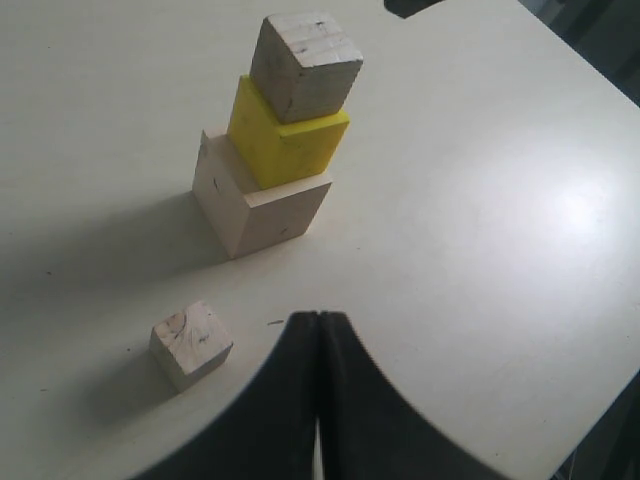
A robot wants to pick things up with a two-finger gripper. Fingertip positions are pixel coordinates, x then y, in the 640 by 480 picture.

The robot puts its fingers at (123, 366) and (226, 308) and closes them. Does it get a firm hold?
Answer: Yes

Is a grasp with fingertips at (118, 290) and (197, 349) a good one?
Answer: No

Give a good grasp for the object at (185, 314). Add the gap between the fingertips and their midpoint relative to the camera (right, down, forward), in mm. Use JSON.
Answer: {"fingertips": [[133, 358], [238, 339]], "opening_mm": 73, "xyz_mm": [-93, 94, 355]}

